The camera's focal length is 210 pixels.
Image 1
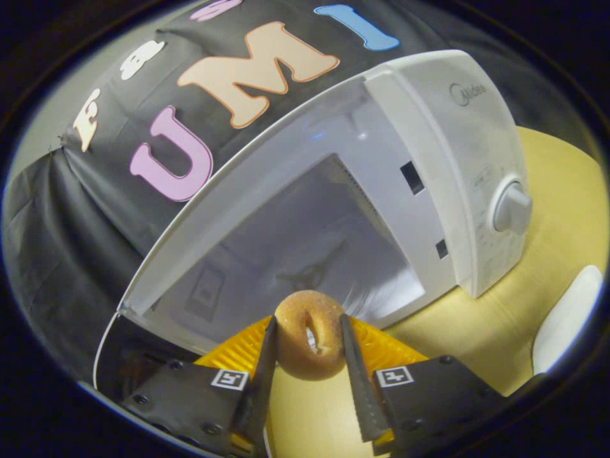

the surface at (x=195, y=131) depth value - 46.0 cm
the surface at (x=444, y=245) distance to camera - 15.1 cm
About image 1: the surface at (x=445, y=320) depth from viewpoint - 17.2 cm
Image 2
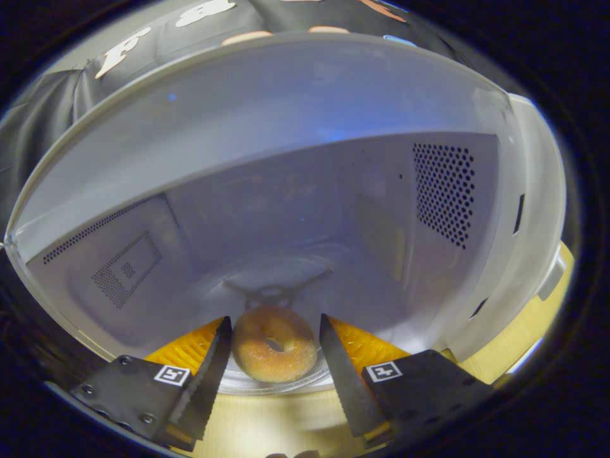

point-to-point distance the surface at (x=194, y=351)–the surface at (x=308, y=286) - 17.5 cm
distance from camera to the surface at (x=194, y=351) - 7.9 cm
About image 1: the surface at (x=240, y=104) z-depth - 43.3 cm
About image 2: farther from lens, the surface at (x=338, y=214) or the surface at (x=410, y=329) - the surface at (x=338, y=214)
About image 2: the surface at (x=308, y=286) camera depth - 24.3 cm
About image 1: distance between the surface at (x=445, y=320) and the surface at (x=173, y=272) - 28.4 cm
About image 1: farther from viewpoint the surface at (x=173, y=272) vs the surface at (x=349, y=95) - the surface at (x=173, y=272)
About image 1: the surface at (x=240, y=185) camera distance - 11.0 cm
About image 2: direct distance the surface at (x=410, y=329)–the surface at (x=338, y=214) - 22.6 cm
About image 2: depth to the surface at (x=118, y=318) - 12.1 cm
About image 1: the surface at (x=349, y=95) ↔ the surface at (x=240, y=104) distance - 50.0 cm
